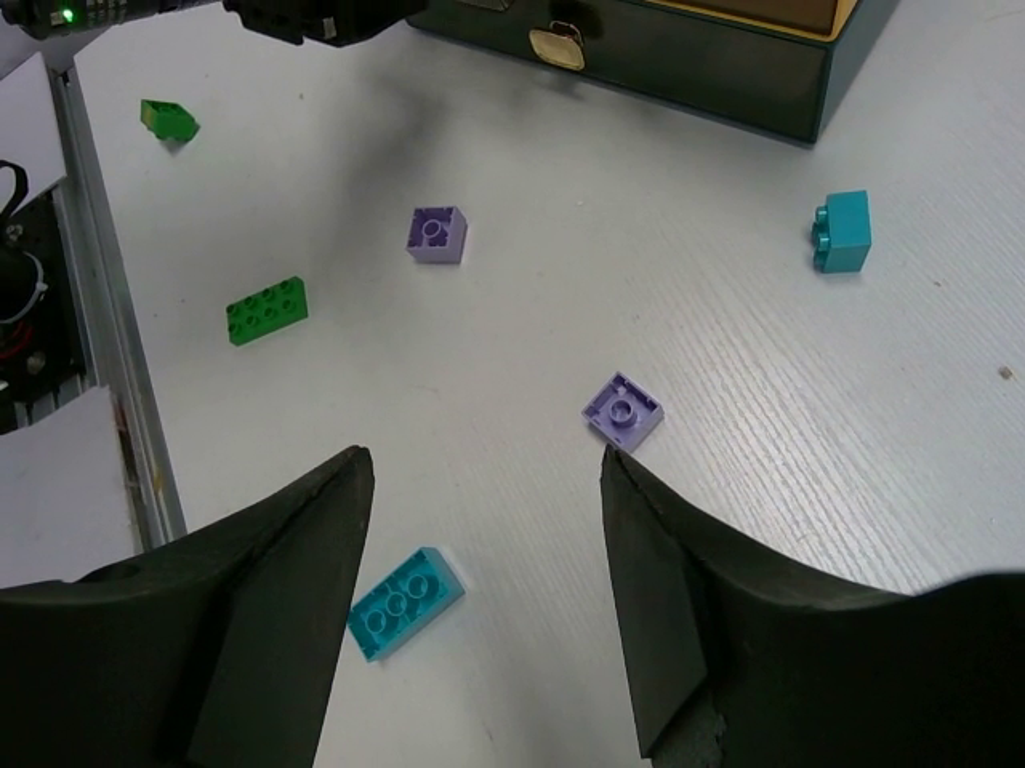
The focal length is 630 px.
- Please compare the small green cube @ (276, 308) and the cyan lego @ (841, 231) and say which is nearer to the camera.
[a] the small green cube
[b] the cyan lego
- b
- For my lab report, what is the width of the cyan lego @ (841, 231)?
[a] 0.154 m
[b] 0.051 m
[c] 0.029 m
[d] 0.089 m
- c
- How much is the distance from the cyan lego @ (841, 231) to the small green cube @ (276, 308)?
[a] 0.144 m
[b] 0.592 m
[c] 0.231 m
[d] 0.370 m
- d
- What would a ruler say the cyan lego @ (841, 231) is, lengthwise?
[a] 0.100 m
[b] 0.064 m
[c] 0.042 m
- c
